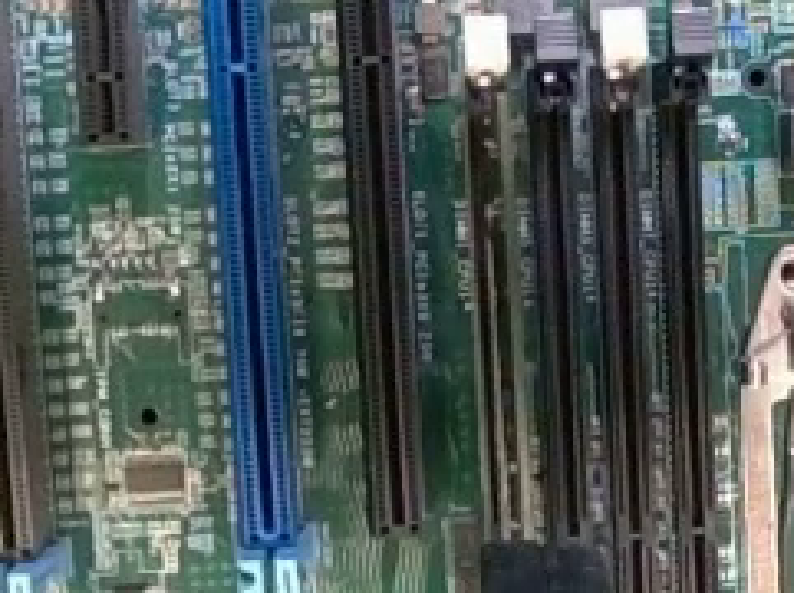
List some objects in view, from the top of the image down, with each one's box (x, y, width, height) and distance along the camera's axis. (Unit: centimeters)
black RAM slot: [527, 66, 63, 474], 20.4 cm
black expansion slot: [465, 82, 75, 458], 21.2 cm

